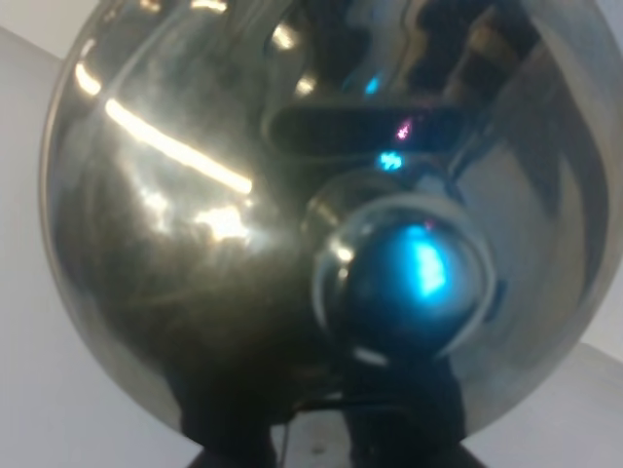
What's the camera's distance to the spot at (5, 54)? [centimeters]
approx. 33.9cm

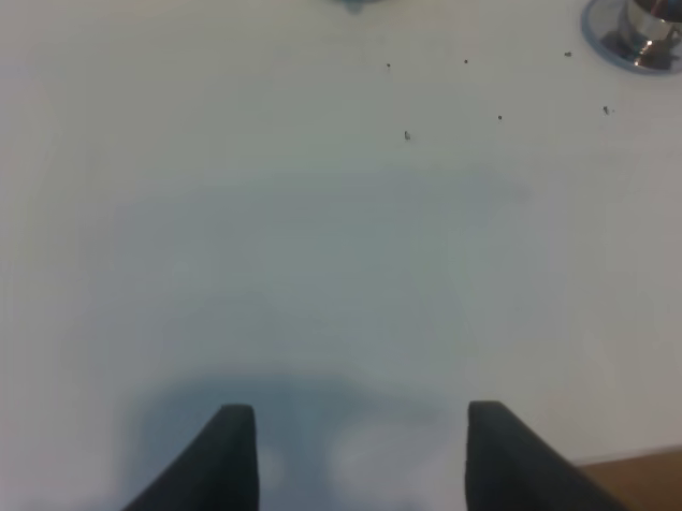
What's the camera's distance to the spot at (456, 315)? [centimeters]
approx. 37.4cm

